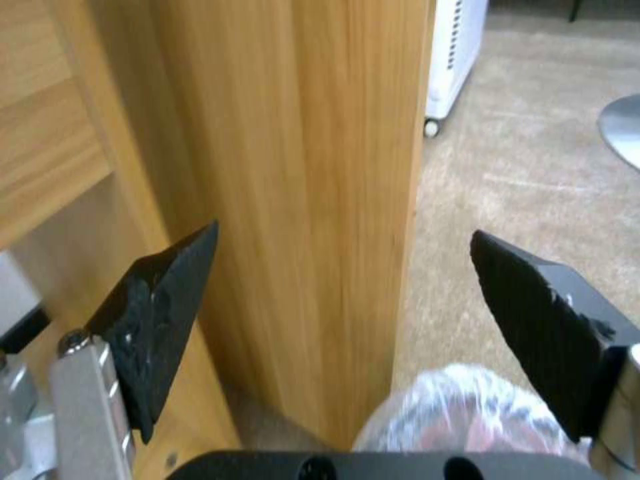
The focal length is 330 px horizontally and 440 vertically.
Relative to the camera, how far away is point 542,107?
3.778 feet

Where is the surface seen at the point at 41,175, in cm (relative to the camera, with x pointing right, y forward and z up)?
(-14.3, 16.6, 2.6)

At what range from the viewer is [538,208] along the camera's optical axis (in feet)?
2.725

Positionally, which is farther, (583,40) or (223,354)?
(583,40)

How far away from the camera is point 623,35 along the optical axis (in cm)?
146.8

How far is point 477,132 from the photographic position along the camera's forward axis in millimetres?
1108

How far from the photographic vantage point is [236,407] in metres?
0.533

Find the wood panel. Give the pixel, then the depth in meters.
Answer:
(300,186), 0.285 meters

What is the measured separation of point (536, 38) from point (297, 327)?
6.024 ft

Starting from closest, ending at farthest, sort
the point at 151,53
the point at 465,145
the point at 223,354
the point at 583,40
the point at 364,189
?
the point at 364,189, the point at 151,53, the point at 223,354, the point at 465,145, the point at 583,40

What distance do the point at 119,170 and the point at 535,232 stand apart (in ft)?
2.872

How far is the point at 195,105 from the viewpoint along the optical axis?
0.299 m

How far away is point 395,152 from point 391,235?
0.181ft

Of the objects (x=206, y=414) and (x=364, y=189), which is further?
(x=206, y=414)

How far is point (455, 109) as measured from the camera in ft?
4.048

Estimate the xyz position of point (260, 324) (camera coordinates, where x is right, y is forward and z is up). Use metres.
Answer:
(-0.076, 0.426, -0.080)

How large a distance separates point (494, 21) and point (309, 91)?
2089mm

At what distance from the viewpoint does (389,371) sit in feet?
1.107
